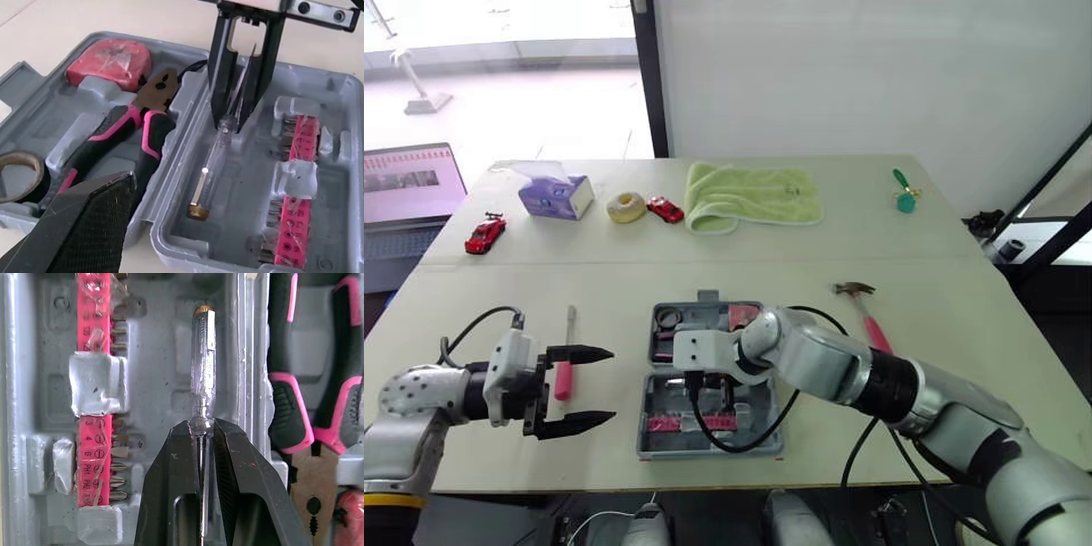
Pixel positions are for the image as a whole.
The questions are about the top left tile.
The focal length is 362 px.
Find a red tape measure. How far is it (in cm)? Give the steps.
Location: (111, 62)
Edge pixels: (75, 59), (151, 68)
Size in the image = √((151 - 75)² + (68 - 59)²) = 77 px
Actual size ≈ 6.3 cm
Distance = focal length · actual size / size in the image = 362 · 6.3 / 77 = 29.6 cm
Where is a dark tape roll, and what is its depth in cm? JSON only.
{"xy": [9, 176], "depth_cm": 22.7}
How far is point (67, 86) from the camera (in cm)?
29.3
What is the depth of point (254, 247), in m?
0.210
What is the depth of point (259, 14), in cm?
19.6
